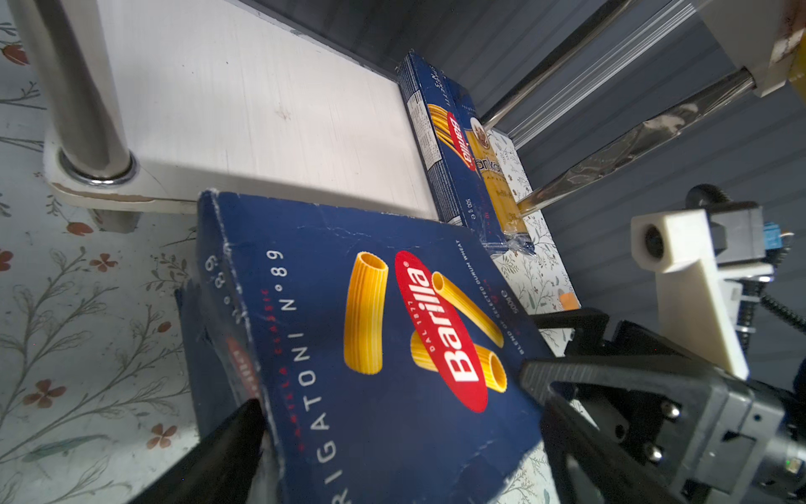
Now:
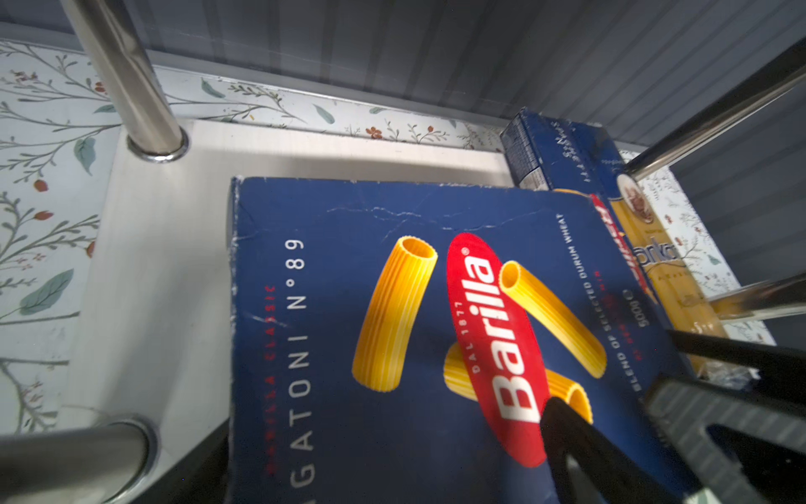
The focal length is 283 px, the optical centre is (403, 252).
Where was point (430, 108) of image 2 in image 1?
[343, 48]
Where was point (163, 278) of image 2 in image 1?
[123, 63]
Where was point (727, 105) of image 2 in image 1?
[528, 80]
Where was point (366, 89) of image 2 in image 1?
[286, 15]
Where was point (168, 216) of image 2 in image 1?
[122, 21]
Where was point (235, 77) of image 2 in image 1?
out of view
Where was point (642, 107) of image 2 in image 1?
[499, 96]
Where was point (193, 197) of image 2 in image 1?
[143, 16]
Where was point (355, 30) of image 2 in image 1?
out of view
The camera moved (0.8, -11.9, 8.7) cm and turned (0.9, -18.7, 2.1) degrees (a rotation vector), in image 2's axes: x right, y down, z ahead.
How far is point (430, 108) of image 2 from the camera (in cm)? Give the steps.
Same point in image 1: (343, 48)
Lens distortion: small, but non-square pixels can throw off triangulation
Depth ≈ 40.7 cm
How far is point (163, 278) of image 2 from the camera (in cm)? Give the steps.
Same point in image 1: (123, 63)
Lens distortion: small, but non-square pixels can throw off triangulation
Depth ≈ 14.8 cm
